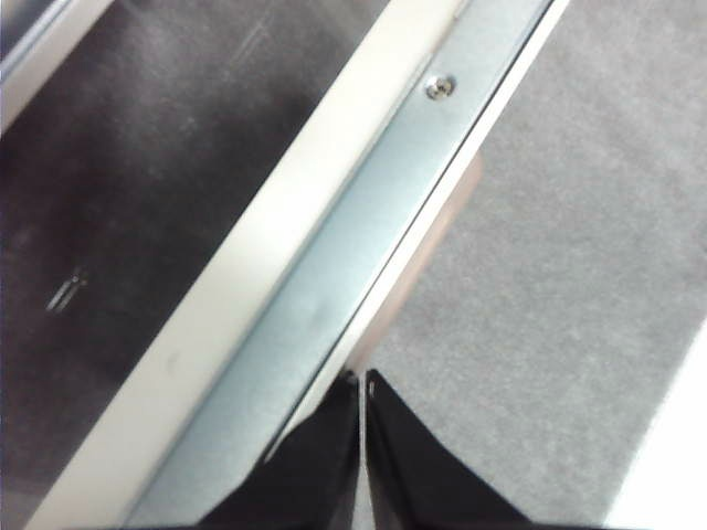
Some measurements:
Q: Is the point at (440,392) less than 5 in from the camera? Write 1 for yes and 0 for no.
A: 0
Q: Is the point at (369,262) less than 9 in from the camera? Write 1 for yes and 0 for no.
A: 1
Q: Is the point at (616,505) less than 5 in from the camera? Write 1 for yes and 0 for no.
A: 0
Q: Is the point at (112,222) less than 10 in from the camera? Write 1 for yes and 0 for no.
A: 1
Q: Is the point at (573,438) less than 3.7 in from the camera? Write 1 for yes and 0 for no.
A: 0
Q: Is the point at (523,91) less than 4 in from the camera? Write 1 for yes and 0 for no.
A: 0
